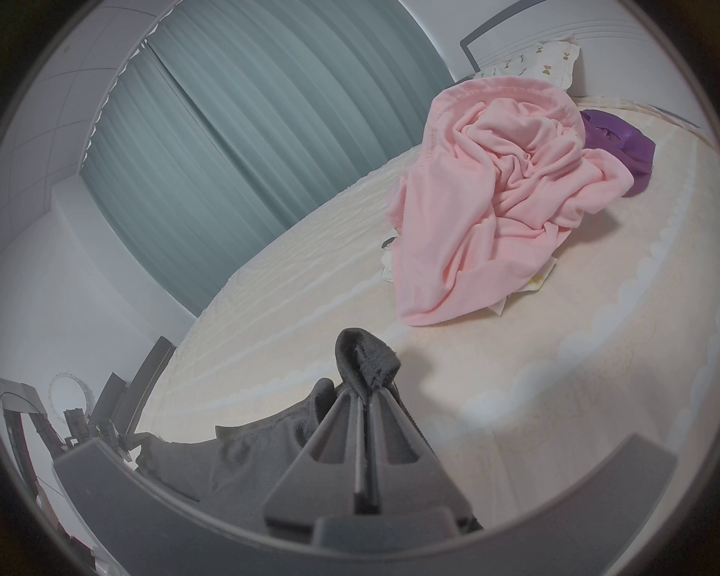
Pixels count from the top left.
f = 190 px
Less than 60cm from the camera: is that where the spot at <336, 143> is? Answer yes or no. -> No.
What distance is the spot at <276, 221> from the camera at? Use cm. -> 137.2cm.
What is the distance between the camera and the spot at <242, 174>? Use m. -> 1.148m.
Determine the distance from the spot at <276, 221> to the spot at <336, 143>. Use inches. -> 28.1in.
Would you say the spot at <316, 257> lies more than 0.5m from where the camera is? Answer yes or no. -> No.
